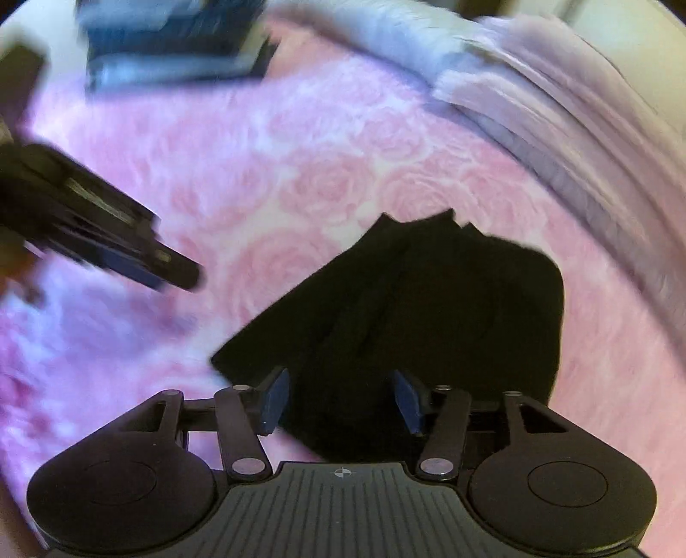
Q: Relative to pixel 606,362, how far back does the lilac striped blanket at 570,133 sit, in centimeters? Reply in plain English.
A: Seen from the camera, the lilac striped blanket at 570,133 lies further off than pixel 606,362 by about 6.3 centimeters.
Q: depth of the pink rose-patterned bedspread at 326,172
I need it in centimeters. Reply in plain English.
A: The camera is separated from the pink rose-patterned bedspread at 326,172 by 34.2 centimeters.
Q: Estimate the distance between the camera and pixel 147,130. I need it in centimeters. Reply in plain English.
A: The distance between the camera and pixel 147,130 comes out to 32.9 centimeters.
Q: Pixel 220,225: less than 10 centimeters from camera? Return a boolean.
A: False
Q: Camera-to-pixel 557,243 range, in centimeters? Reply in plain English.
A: From where the picture was taken, pixel 557,243 is about 38.0 centimeters away.
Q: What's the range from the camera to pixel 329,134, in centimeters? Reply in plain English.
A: Measured from the camera, pixel 329,134 is 38.3 centimeters away.
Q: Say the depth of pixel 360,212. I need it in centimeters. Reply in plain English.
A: In camera coordinates, pixel 360,212 has a depth of 32.1 centimeters.
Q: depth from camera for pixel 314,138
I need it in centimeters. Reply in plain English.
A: Pixel 314,138 lies at roughly 37.3 centimeters from the camera.
